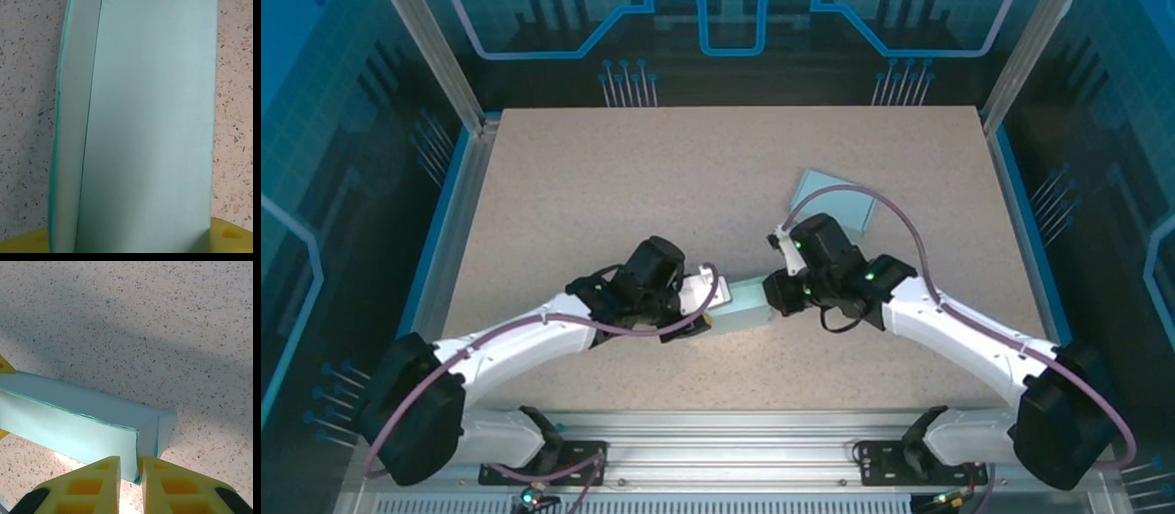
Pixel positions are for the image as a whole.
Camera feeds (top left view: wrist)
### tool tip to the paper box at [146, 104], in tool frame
right: 0.1 inches, up: 1.7 inches, forward: 0.4 inches

